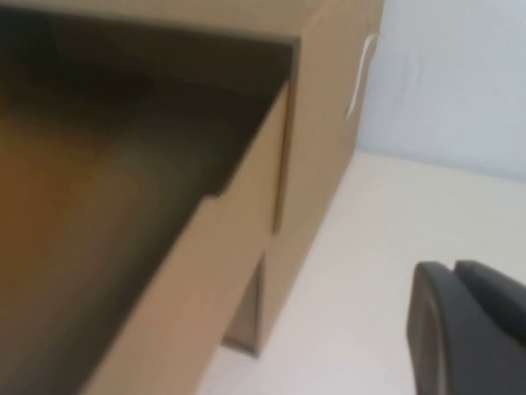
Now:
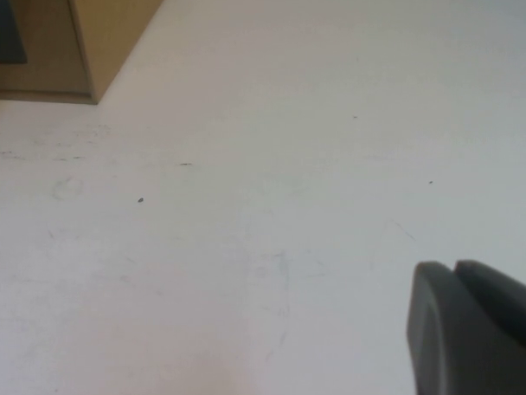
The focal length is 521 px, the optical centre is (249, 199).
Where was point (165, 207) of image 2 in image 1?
out of view
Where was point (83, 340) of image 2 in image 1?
out of view
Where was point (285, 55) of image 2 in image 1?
hidden
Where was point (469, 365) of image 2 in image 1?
on the gripper
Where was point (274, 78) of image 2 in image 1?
hidden
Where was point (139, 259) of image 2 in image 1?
out of view
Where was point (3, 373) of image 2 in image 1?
out of view
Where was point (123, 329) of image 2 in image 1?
out of view
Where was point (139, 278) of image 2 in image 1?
out of view
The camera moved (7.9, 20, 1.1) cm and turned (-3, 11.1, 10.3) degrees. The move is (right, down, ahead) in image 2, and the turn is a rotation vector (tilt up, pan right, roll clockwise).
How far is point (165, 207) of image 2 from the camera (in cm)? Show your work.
Same point in image 1: out of view, so can't triangulate
Estimated depth: about 33.8 cm
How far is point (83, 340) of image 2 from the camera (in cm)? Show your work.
Same point in image 1: out of view, so can't triangulate
Estimated depth: about 26.2 cm
